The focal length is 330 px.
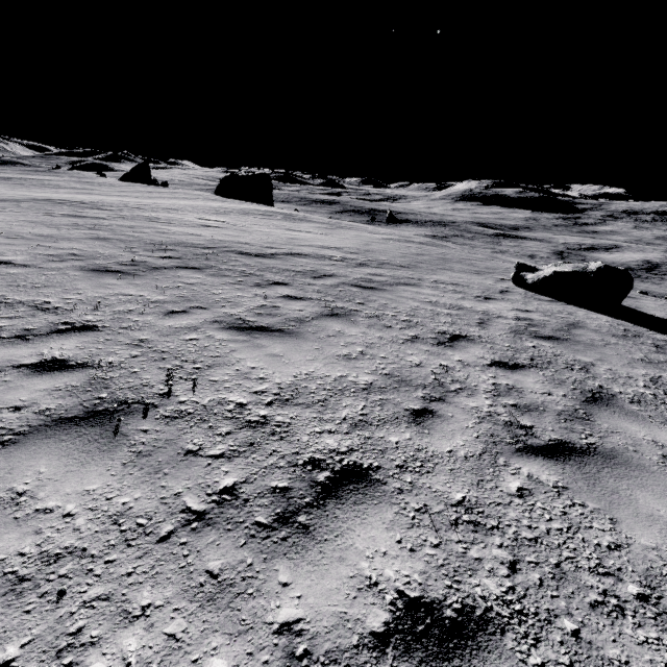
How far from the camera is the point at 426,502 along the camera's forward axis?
2.51m

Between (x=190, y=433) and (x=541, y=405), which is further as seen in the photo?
(x=541, y=405)

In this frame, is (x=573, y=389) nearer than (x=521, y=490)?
No

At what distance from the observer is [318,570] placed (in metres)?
1.95

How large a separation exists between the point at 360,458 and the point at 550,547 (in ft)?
4.75

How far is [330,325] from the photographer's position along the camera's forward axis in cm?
571

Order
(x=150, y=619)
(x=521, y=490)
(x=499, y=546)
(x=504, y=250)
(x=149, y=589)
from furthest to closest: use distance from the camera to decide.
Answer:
1. (x=504, y=250)
2. (x=521, y=490)
3. (x=499, y=546)
4. (x=149, y=589)
5. (x=150, y=619)

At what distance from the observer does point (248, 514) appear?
222 cm

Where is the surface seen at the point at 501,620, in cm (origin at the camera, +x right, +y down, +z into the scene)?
(93, 158, 184)

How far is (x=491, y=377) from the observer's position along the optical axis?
4.66 meters

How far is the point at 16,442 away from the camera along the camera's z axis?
2562mm

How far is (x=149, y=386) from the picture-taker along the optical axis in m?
3.43

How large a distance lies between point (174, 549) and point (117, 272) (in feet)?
21.9

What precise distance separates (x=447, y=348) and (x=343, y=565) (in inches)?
159

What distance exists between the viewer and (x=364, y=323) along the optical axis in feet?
19.8

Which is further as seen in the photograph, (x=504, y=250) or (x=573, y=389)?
(x=504, y=250)

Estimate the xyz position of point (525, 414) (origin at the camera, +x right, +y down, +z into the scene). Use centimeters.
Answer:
(225, 94, 390)

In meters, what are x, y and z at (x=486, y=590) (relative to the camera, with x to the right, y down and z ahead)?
(0.90, 1.52, 1.98)

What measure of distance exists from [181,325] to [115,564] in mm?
3553

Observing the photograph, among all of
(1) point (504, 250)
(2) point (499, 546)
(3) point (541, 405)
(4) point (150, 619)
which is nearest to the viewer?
(4) point (150, 619)

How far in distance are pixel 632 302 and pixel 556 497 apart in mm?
12469

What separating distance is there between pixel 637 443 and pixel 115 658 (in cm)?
482

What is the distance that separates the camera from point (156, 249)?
943cm
